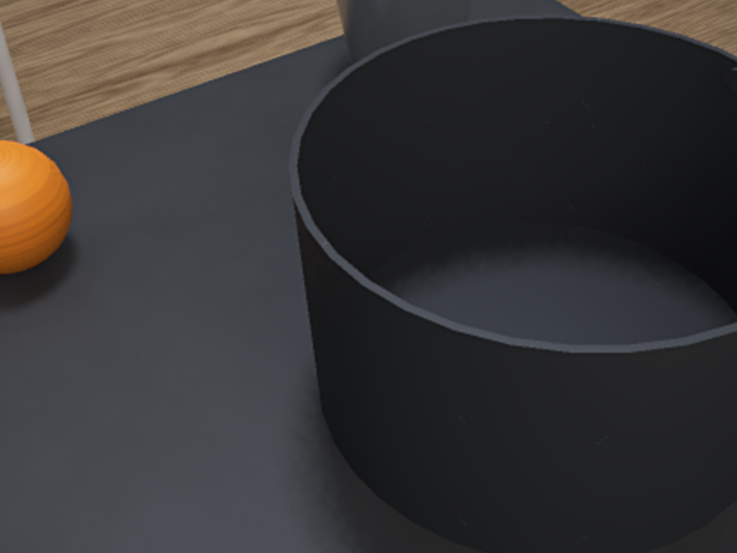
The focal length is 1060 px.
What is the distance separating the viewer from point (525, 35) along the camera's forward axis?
1.507ft

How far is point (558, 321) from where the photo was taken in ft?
1.559

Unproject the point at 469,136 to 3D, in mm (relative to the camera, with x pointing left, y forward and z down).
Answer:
(-47, 489, -65)

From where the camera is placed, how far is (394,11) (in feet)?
1.882

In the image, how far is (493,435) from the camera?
0.345 meters

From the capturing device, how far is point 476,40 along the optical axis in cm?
45.7

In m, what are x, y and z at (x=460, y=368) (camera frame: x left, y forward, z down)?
(-0.029, 0.329, 0.028)

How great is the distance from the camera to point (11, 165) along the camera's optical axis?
0.485m

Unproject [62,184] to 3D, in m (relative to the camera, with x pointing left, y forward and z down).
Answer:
(0.144, 0.503, -0.044)

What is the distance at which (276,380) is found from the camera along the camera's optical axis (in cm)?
46.0

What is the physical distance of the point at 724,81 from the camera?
0.433 metres

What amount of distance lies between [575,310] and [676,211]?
6.7 cm

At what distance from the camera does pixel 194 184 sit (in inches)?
22.24
